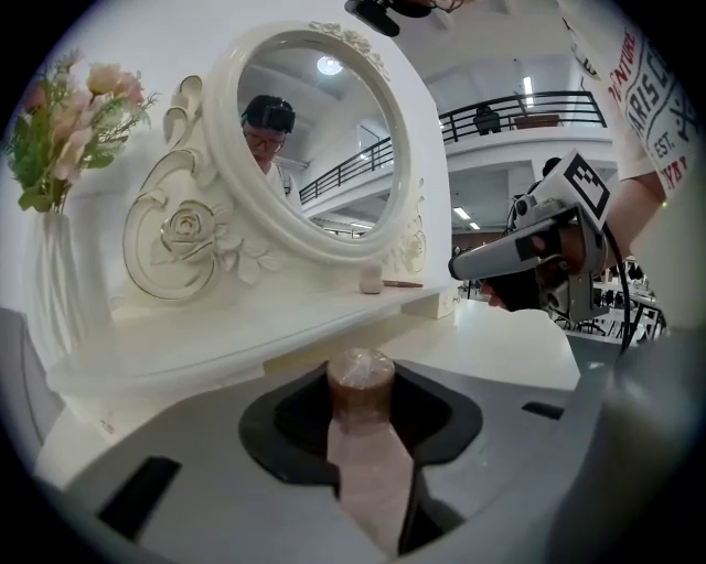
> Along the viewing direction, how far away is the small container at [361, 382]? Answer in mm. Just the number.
69
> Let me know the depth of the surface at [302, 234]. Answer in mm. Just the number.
235
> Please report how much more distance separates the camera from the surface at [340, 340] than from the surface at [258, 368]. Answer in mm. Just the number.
194
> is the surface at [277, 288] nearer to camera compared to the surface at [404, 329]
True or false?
true
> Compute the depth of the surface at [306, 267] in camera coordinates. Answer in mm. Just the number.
261
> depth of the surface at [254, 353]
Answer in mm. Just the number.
105
